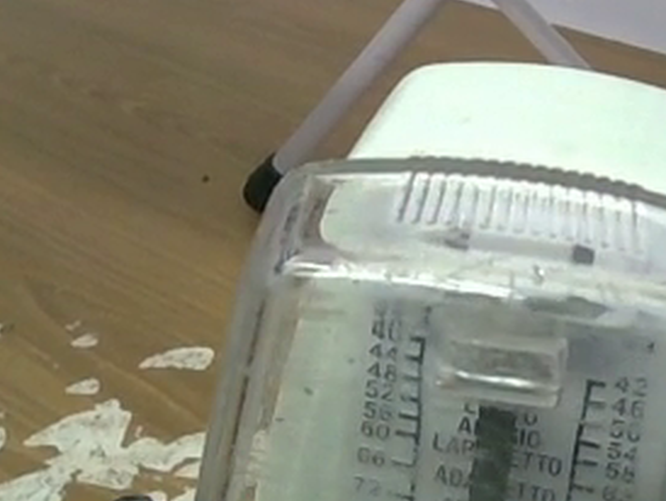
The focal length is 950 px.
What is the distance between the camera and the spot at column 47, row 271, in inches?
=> 16.5 inches
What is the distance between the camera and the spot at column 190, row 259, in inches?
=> 16.8 inches
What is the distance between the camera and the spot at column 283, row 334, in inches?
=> 3.1 inches
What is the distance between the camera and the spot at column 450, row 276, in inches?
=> 3.0 inches
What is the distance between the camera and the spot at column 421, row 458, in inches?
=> 3.0 inches
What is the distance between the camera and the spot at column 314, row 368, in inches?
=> 3.1 inches
